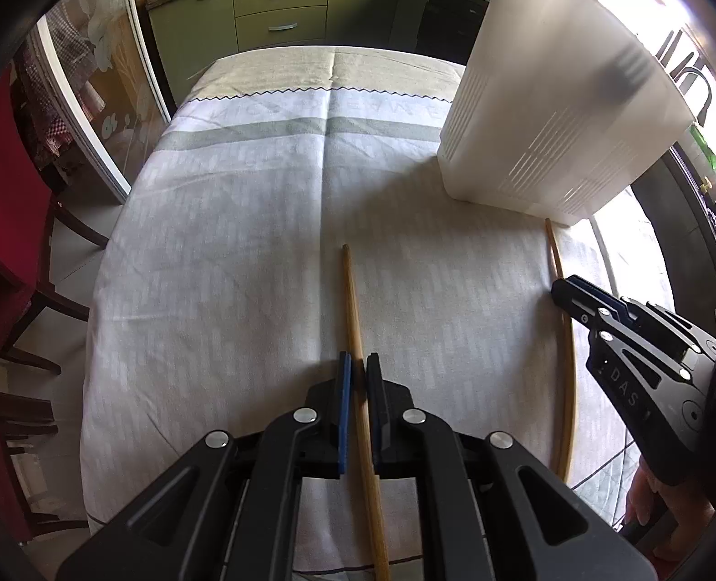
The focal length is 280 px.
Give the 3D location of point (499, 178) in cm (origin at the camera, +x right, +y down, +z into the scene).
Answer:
(8.6, -6.8, 14.5)

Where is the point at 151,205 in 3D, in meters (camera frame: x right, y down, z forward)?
(-0.140, -0.058, 0.146)

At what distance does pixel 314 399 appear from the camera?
9.3cm

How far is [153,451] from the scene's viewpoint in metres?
0.099

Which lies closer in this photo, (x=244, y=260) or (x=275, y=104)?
(x=244, y=260)

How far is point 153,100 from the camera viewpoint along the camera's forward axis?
767 millimetres

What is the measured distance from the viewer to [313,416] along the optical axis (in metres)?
0.079

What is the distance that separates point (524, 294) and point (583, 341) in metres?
0.065

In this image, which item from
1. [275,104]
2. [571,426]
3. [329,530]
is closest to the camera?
[329,530]

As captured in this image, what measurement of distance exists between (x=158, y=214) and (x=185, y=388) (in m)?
0.112

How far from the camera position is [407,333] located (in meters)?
0.138

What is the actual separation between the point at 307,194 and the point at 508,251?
0.434 feet

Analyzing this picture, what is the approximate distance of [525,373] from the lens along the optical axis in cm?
13.7

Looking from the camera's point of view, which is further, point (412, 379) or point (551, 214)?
point (551, 214)

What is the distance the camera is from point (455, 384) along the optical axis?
0.131m

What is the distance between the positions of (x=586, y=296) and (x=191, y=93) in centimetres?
37.9

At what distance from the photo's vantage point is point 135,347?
4.57 inches

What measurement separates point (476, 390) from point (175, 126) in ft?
0.961

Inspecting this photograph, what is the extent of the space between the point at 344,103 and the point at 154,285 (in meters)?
0.199

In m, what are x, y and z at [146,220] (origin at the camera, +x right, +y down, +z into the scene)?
(-0.139, -0.047, 0.142)

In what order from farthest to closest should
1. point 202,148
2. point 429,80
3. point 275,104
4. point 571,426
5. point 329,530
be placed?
point 429,80
point 275,104
point 202,148
point 571,426
point 329,530

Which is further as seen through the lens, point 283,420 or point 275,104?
point 275,104

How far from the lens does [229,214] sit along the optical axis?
149mm
